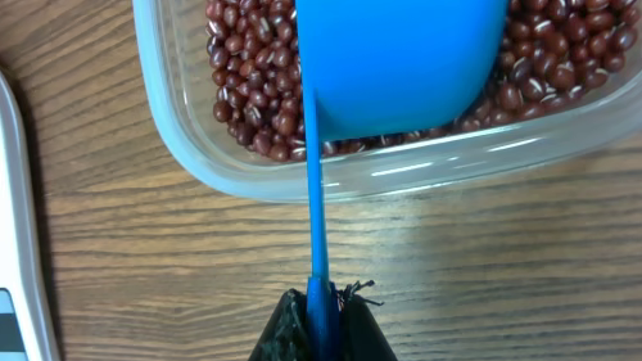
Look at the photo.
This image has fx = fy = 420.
For pixel (478, 351) and pixel (156, 94), which is farther from the camera?
Answer:
Pixel (478, 351).
How far is pixel (156, 94) from pixel (478, 351) (cm)?
Answer:
15.9 cm.
Where along the depth axis is pixel (607, 39), counting from the camera (cm)?
Answer:
11.2 cm.
the depth at pixel (90, 80) (cm)?
Answer:
23.9 cm.
Camera-to-pixel (393, 5) range (cm)?
Answer:
9.4 cm.
depth of pixel (77, 193)
[cm]
Answer:
24.8 cm.
Please tell me the depth of pixel (113, 350) as seen from the camera. [cm]
Answer:
24.5 cm.
